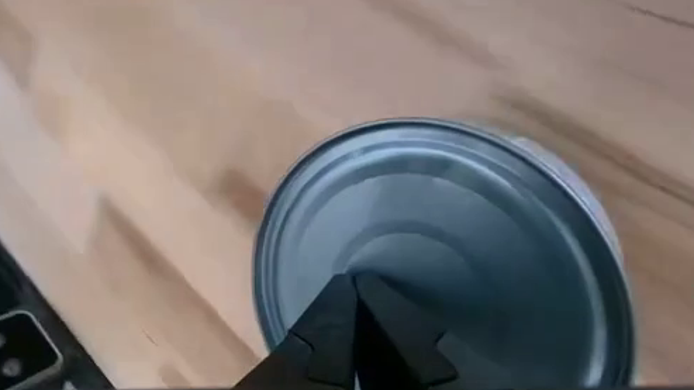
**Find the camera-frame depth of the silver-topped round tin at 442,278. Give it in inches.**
4.2

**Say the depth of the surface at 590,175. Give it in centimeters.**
9.7

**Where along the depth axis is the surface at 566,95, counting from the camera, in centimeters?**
9.7

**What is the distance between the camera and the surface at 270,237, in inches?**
4.8

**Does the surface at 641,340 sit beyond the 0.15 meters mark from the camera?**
Nope.

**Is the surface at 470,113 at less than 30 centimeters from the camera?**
Yep.

